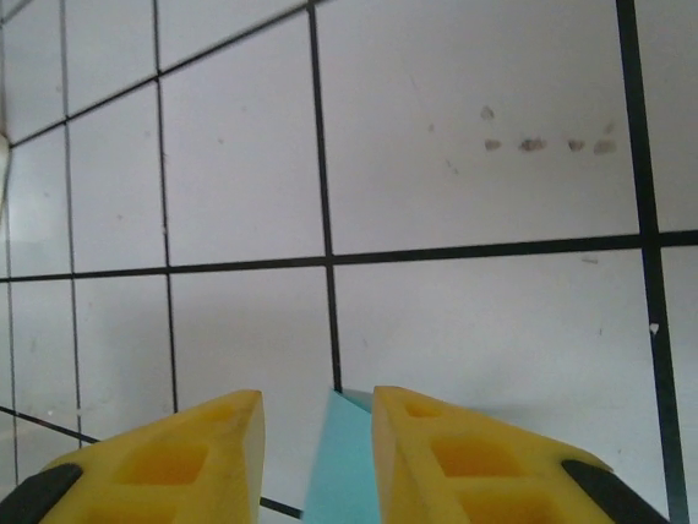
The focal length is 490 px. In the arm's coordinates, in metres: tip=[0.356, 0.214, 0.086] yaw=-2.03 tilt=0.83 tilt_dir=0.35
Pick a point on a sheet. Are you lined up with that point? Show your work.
Sheet: pixel (343, 465)
Going straight down, the gripper lands at: (462, 355)
Error right in the picture ~ -0.047 m
Error up in the picture ~ -0.045 m
Picture right, in the arm's axes = (cos(yaw), sin(yaw)) = (cos(-2.03), sin(-2.03)) = (-0.443, -0.896)
Picture up, in the arm's axes = (-sin(yaw), cos(yaw)) = (0.896, -0.443)
Move = error right * picture right + error up * picture up = -0.047 * (-0.443, -0.896) + (-0.045) * (0.896, -0.443) = (-0.019, 0.062) m
New position = tip + move = (0.356, 0.214) + (-0.019, 0.062) = (0.337, 0.276) m
Length of the move = sqrt((-0.019)**2 + 0.062**2) = 0.065 m
Lined up (within 0.02 m)? 0.065 >= 0.02, so no
